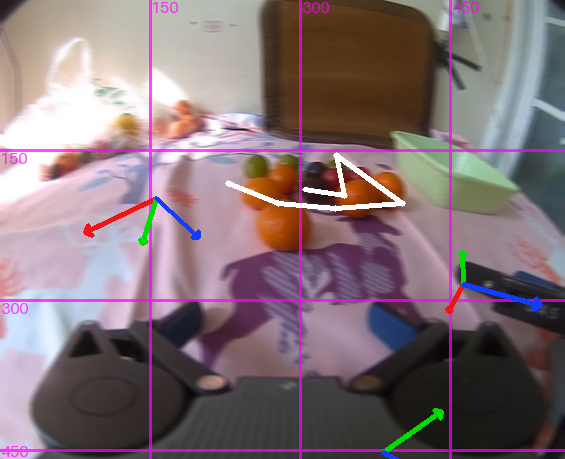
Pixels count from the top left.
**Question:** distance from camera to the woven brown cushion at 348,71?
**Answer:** The depth is 0.433 m.

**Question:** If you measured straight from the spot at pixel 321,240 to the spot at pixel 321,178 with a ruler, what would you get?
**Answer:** Roughly 0.072 m.

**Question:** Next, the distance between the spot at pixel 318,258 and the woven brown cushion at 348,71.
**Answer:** roughly 0.436 m

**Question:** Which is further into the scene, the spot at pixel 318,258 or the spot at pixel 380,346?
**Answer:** The spot at pixel 318,258 is further.

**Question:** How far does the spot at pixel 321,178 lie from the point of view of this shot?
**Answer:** It's 0.249 m away.

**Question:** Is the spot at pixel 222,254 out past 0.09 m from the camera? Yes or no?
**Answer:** yes

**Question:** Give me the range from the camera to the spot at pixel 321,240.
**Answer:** 0.210 m.

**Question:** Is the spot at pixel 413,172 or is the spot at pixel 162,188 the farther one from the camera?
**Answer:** I'd go with the spot at pixel 413,172.

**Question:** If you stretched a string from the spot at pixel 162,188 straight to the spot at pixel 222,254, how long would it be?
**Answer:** approx 0.111 m

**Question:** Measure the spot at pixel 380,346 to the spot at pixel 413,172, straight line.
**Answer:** Somewhere around 0.264 m.

